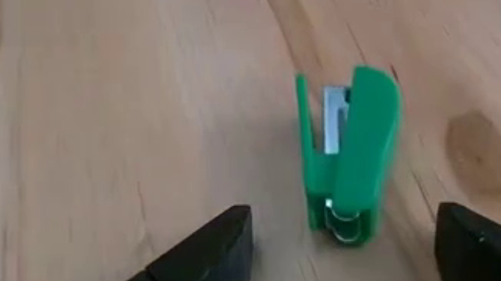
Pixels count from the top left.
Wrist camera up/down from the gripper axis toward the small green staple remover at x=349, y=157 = Up.
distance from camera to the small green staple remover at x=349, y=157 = 10 cm.
